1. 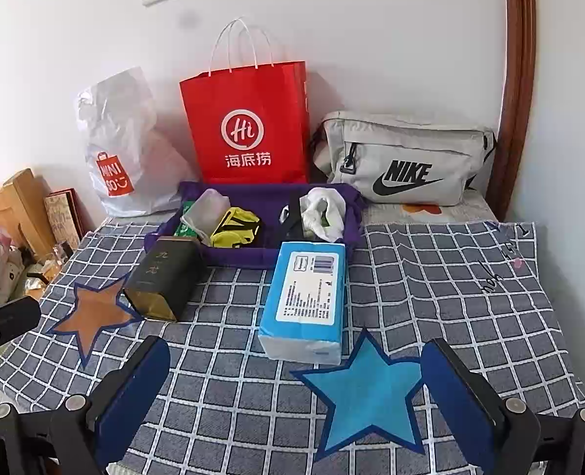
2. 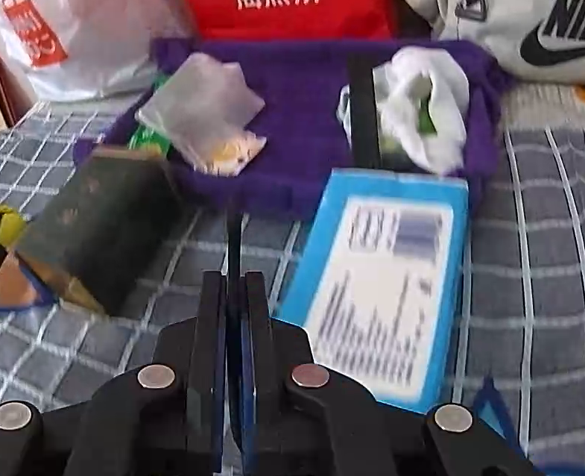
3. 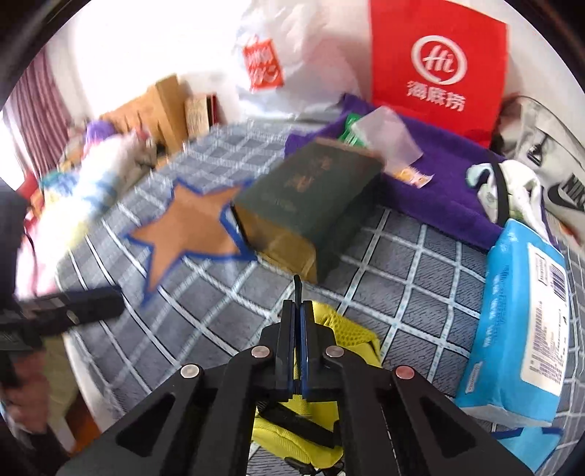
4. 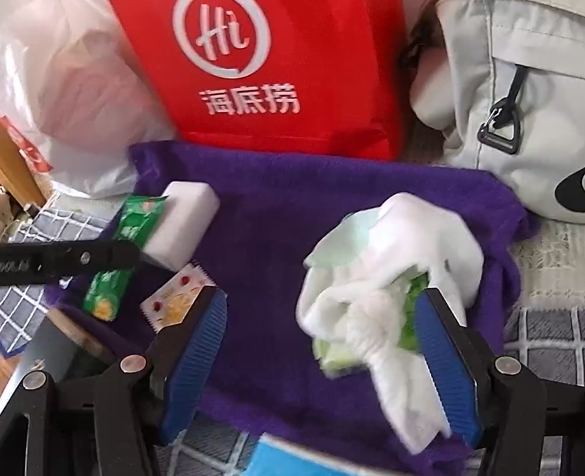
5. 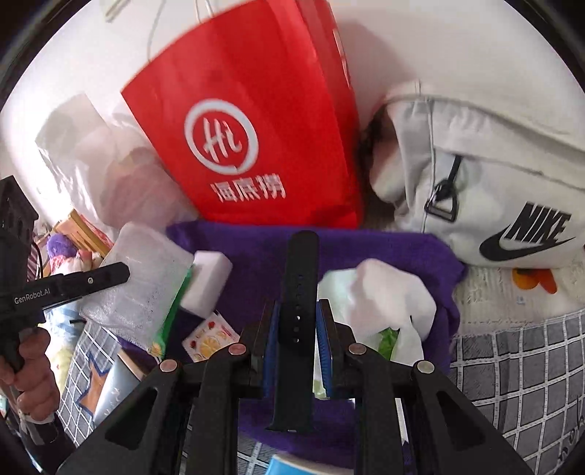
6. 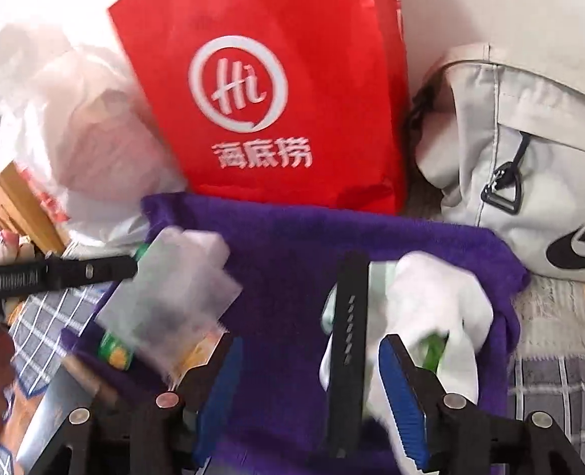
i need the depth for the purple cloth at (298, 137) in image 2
Approximately 40.3 cm
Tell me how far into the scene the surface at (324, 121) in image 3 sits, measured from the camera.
Approximately 35.4 cm
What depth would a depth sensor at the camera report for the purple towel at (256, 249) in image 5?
Approximately 28.1 cm
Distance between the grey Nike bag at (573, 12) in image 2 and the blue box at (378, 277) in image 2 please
Approximately 31.8 cm
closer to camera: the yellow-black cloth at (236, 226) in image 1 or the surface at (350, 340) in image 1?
The surface at (350, 340) in image 1
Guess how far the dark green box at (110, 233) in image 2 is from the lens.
Approximately 29.9 cm
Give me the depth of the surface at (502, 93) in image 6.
Approximately 16.2 cm
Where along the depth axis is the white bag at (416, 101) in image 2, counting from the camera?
Approximately 32.9 cm
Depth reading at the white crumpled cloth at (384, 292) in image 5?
Approximately 14.2 cm
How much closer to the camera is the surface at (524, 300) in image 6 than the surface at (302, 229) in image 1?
28.4 cm
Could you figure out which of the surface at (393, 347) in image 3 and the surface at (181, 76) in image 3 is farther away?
The surface at (181, 76) in image 3
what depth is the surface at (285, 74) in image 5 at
Approximately 13.1 cm
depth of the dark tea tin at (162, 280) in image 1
Approximately 37.9 cm
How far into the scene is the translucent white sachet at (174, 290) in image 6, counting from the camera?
Approximately 25.0 cm
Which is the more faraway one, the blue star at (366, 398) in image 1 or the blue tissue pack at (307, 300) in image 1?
The blue tissue pack
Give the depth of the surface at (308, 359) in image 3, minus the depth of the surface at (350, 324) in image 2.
-14.8 cm
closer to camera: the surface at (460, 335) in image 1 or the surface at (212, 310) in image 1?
The surface at (460, 335) in image 1
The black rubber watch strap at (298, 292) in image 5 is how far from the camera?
Approximately 12.6 cm
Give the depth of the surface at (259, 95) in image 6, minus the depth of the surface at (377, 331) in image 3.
6.8 cm
